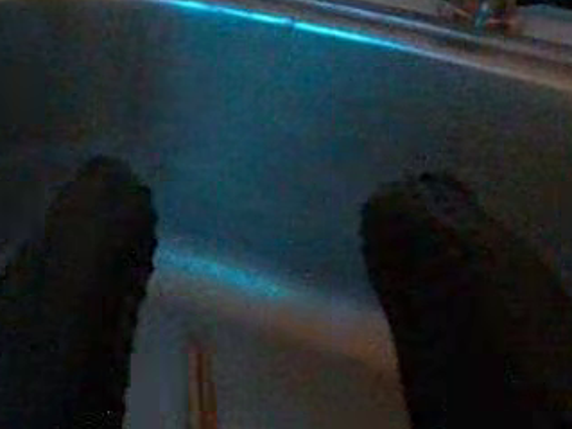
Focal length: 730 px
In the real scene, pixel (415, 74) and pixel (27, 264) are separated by 28.7 centimetres, point to point.
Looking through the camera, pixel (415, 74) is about 33.7 centimetres away.
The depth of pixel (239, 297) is 39.8 centimetres.
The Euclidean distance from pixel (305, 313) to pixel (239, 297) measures 3.7 centimetres.
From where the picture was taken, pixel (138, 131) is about 36.6 centimetres away.
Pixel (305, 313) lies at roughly 39.5 centimetres from the camera.
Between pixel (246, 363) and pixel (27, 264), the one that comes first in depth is pixel (27, 264).
